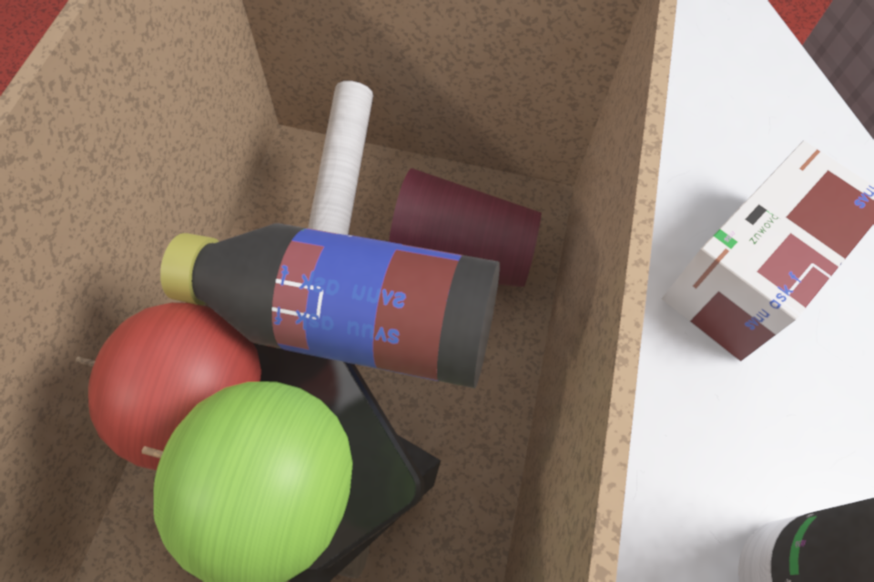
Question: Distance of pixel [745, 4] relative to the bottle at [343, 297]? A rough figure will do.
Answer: approx. 22 inches

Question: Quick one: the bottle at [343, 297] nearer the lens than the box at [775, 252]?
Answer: yep

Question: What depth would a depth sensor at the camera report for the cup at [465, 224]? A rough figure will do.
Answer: approx. 16 inches

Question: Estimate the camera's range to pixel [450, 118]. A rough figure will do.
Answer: approx. 19 inches

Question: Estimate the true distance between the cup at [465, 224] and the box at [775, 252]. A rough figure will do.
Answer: approx. 8 inches

